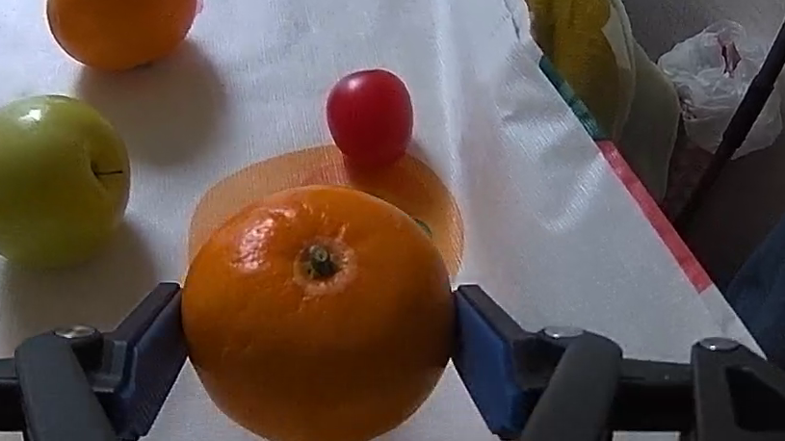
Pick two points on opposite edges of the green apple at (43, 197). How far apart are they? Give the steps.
Actual span ~ 5.2 cm
Opposite edges: (43, 96), (43, 267)
Apparent span = 267 - 96 = 171 px
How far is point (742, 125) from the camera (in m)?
0.515
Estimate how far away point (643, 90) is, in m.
0.648
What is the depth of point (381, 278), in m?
0.121
